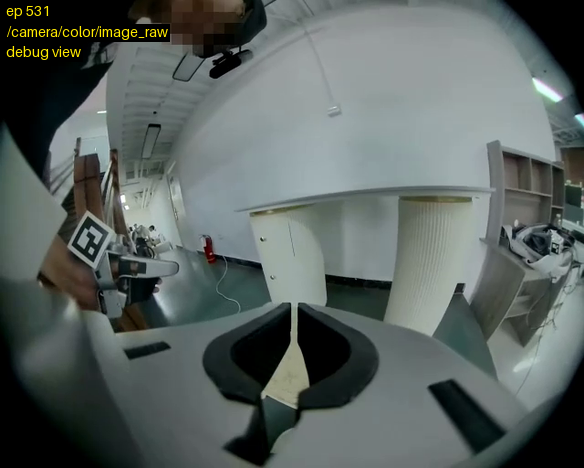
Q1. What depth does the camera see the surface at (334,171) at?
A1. 85.5cm

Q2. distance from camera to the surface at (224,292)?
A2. 120.3cm

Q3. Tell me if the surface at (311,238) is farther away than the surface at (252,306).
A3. No

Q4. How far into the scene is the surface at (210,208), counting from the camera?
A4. 169.1cm

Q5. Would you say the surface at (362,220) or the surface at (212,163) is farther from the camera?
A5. The surface at (212,163)

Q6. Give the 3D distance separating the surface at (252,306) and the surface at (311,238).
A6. 74.0cm

